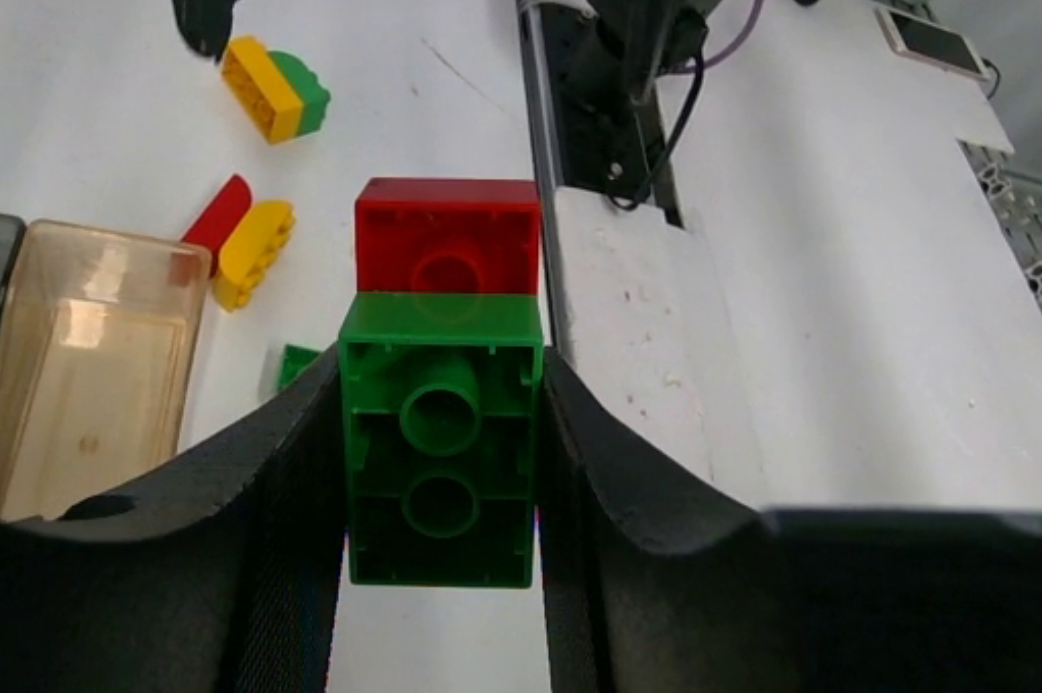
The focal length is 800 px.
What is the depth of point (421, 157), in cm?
55.1
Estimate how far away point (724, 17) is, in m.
0.803
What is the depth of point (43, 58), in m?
0.481
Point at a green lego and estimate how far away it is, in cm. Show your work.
Pixel: (441, 367)
Endpoints: (440, 296), (440, 583)
Size in the image = 583 − 296 = 287 px
Physical size ≈ 4.8 cm
Distance from the camera = focal length × physical size ÷ size in the image = 800 × 4.8 ÷ 287 = 13.4 cm
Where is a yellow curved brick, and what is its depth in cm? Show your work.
Pixel: (264, 231)
Endpoints: (218, 300), (281, 202)
Size in the image = √((281 − 218)² + (300 − 202)²) = 117 px
Physical size ≈ 6.5 cm
Distance from the camera = focal length × physical size ÷ size in the image = 800 × 6.5 ÷ 117 = 44.4 cm
